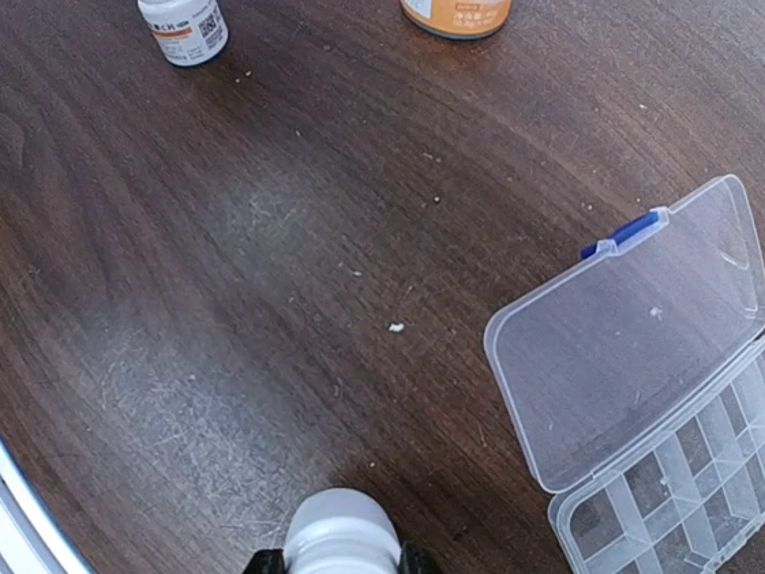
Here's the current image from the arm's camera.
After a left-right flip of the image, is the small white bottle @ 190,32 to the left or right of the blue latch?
Right
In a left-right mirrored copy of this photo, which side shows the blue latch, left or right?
Left
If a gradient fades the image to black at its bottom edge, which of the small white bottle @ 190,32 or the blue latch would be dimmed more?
The blue latch
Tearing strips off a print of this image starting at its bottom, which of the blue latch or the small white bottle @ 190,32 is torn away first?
The blue latch
